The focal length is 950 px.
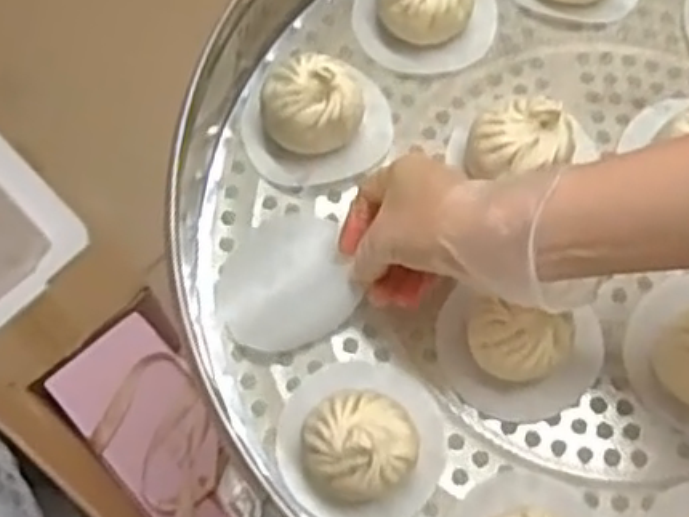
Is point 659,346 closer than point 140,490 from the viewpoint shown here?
Yes

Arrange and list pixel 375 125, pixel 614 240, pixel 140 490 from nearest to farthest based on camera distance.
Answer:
pixel 614 240 < pixel 375 125 < pixel 140 490

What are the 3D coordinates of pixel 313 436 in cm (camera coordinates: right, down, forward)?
(-1.7, 9.6, 51.5)

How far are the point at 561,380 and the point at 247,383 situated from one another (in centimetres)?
18.3

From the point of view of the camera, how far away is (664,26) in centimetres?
63.9

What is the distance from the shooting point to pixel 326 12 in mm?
646

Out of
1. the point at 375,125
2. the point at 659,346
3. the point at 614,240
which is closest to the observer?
the point at 614,240

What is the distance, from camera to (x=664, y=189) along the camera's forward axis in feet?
1.350

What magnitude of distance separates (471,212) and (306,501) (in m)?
0.199

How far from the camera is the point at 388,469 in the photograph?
19.92 inches

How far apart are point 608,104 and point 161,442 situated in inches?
24.28

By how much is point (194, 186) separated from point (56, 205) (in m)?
0.530

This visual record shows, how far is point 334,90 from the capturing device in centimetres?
55.9

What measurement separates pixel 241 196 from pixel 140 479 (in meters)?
0.512

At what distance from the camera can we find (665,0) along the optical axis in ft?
2.093

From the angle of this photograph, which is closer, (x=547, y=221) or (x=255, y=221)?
(x=547, y=221)

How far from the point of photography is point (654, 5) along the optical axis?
0.638 m

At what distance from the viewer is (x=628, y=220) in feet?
1.392

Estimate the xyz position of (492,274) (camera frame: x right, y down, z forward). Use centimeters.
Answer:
(7.1, 0.8, 45.9)

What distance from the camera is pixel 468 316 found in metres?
0.547

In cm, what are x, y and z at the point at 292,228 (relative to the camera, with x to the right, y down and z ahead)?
(-3.3, -1.9, 59.4)

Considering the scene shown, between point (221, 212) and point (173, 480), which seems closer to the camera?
point (221, 212)

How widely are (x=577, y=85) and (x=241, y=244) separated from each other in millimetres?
245
